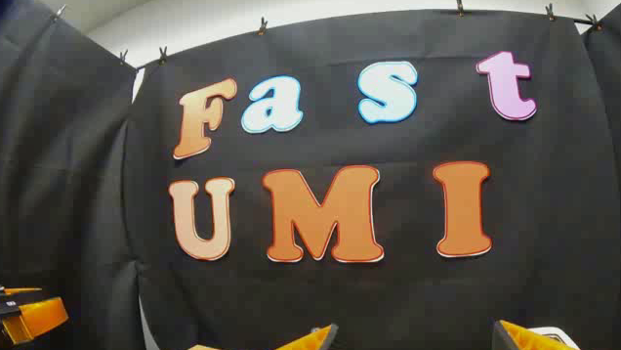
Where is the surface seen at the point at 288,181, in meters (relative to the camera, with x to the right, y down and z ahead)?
(-0.069, 0.021, 0.960)

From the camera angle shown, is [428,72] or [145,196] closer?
[428,72]

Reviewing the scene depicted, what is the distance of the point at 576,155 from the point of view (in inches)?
27.40

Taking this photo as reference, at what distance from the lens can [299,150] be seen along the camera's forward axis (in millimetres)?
974

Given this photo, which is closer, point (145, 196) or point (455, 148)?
point (455, 148)

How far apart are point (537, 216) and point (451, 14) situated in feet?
2.948

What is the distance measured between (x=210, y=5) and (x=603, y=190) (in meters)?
1.993

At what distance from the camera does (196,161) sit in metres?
1.079

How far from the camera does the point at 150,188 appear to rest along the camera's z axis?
1083 millimetres

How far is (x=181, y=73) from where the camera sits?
120.1 cm

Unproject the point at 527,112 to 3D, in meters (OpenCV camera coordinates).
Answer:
(0.656, -0.237, 0.781)

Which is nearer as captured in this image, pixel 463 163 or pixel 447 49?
pixel 463 163

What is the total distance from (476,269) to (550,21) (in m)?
1.134

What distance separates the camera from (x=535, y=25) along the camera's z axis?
0.845 m

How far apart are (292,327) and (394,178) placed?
61.4 cm

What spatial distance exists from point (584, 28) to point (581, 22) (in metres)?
0.041

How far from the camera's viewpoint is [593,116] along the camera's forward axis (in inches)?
27.45

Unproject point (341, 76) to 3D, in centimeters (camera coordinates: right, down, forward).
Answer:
(8.6, -37.2, 100.0)

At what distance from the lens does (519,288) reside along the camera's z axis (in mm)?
686

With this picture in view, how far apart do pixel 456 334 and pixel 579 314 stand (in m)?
0.413

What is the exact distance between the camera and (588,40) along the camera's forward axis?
792 millimetres
